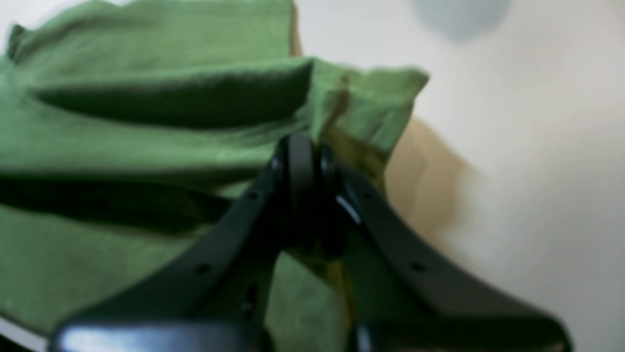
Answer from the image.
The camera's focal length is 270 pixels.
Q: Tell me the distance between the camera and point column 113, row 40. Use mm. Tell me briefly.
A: Looks like 175 mm.
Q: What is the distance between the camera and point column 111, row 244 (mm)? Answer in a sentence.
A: I'd say 143 mm.
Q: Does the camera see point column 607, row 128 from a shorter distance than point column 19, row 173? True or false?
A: false
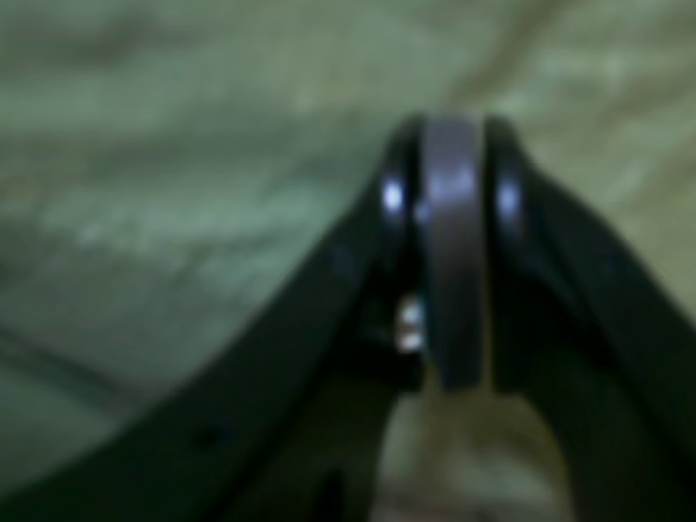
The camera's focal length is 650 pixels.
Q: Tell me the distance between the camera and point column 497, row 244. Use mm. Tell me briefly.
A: Looks like 91 mm.
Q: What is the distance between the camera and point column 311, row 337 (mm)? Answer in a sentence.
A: I'd say 74 mm.
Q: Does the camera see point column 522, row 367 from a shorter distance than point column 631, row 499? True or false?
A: false
